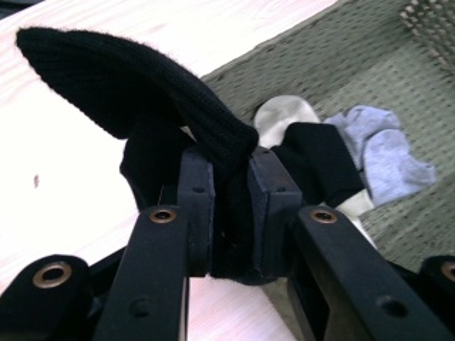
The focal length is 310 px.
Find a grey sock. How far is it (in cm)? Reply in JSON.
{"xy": [400, 175], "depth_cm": 34.3}
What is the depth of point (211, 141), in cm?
10.2
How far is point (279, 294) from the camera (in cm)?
28.9
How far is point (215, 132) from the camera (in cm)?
10.0
